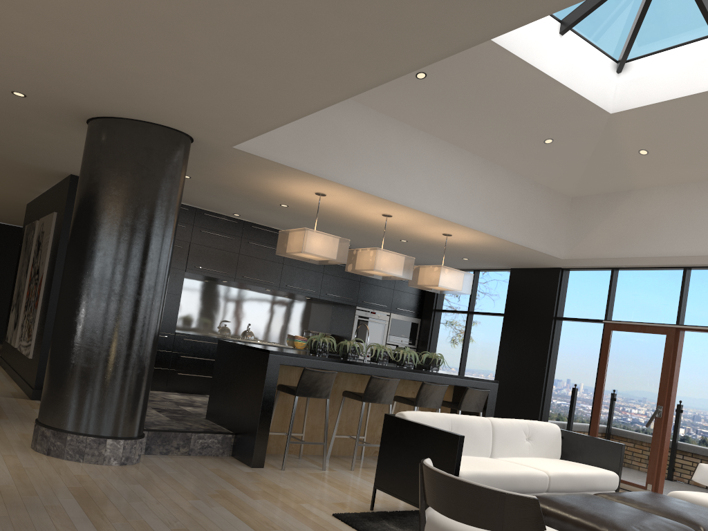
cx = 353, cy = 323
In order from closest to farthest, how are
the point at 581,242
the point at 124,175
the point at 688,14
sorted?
1. the point at 124,175
2. the point at 688,14
3. the point at 581,242

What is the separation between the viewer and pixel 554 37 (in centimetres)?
549

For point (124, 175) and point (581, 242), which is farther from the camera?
point (581, 242)

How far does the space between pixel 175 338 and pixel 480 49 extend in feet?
17.1

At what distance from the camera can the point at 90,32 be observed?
11.2 feet

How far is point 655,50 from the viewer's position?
577 cm

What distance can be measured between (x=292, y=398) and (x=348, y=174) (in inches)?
92.0

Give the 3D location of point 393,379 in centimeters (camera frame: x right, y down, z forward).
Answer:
(40, 57, 620)

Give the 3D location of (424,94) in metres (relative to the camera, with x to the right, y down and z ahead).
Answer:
(0.67, -2.18, 5.80)

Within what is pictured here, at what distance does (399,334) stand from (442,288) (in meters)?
3.04

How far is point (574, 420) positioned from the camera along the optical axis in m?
8.11

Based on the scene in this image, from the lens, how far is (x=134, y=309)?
4.85 meters

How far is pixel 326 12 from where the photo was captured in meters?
2.82

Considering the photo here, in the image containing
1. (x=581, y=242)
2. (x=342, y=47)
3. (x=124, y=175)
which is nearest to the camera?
(x=342, y=47)

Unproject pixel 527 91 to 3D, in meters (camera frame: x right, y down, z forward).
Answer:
(1.65, -2.20, 5.78)

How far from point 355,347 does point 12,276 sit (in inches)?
438

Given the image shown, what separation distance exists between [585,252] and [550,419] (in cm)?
235

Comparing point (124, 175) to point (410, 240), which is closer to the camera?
point (124, 175)

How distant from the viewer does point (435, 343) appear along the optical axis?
34.3 ft

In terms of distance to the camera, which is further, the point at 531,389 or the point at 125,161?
the point at 531,389

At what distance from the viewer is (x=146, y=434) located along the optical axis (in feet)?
17.5

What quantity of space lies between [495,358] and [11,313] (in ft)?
25.0

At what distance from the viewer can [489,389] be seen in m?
7.23
